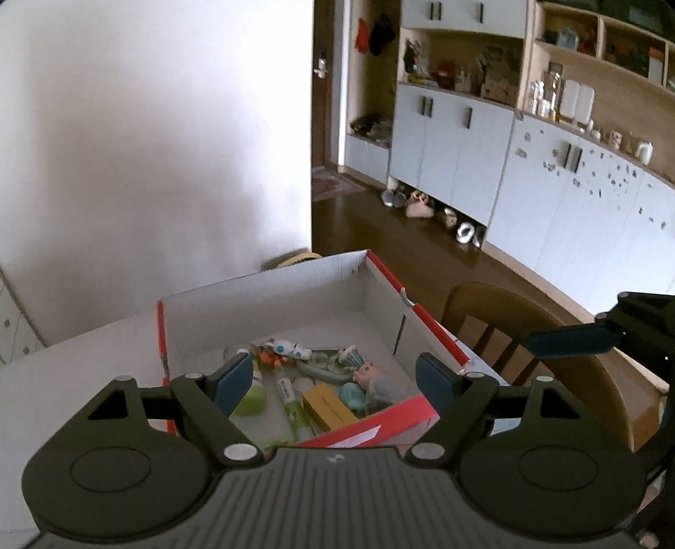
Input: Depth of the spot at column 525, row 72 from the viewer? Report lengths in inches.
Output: Roughly 48.6 in.
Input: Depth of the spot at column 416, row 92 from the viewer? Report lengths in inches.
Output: Roughly 74.0 in.
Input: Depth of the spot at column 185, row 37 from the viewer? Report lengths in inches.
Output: Roughly 26.0 in.
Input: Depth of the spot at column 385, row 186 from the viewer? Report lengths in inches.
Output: Roughly 99.6 in.
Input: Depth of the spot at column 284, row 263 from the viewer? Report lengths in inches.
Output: Roughly 51.5 in.
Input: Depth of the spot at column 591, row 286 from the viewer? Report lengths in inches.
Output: Roughly 52.3 in.
